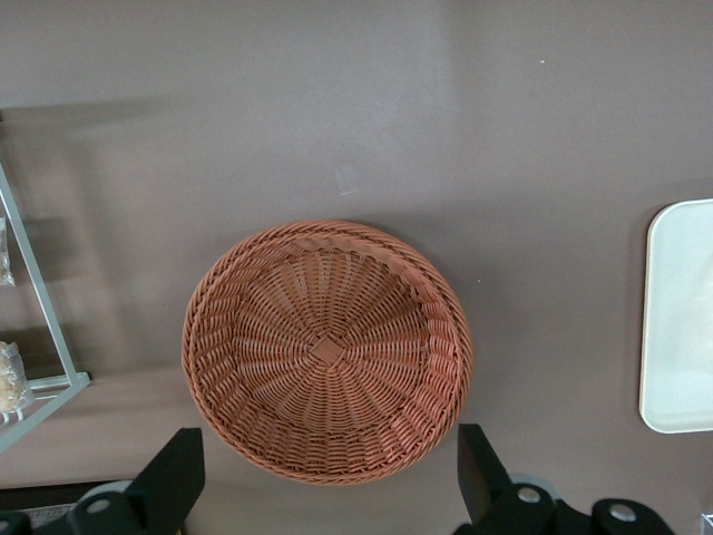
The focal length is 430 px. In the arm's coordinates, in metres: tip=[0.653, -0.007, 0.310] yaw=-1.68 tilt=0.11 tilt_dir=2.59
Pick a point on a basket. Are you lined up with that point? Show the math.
Basket: pixel (328, 353)
Going straight down, the gripper lands at: (359, 251)
Offset right in the image ≈ -0.036 m
Offset up in the image ≈ -0.120 m
Image right, in the arm's axes = (cos(yaw), sin(yaw)) = (cos(-1.68), sin(-1.68)) = (-0.109, -0.994)
Image up, in the arm's axes = (-sin(yaw), cos(yaw)) = (0.994, -0.109)
Move = offset right * image right + offset up * image up = -0.036 * (-0.109, -0.994) + (-0.120) * (0.994, -0.109) = (-0.115, 0.049) m
Goal = tip + move = (0.653, -0.007) + (-0.115, 0.049) = (0.538, 0.042) m
Distance to move = sqrt((-0.115)^2 + 0.049^2) = 0.125 m
Lined up (within 0.02 m)? 0.125 >= 0.02, so no
